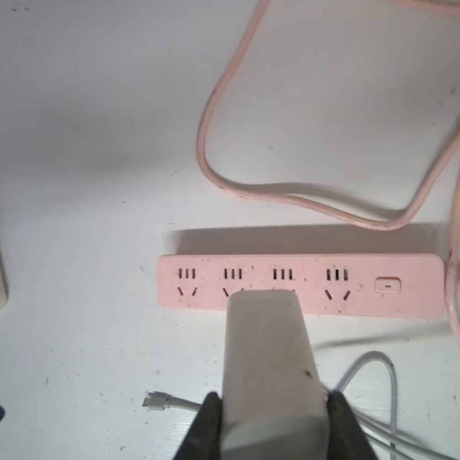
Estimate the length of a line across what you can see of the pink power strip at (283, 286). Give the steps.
Real size: about 22.7 cm
Edges: (157, 286), (443, 286)
Size in the image = 443 - 157 = 286 px
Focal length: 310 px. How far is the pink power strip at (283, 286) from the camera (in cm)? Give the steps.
Distance from the camera = focal length * real size / size in the image = 310 * 22.7 / 286 = 24.6 cm
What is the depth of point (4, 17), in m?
0.351
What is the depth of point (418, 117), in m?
0.246
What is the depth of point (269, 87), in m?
0.275
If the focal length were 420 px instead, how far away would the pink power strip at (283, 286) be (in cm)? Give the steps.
Distance from the camera = focal length * real size / size in the image = 420 * 22.7 / 286 = 33.3 cm
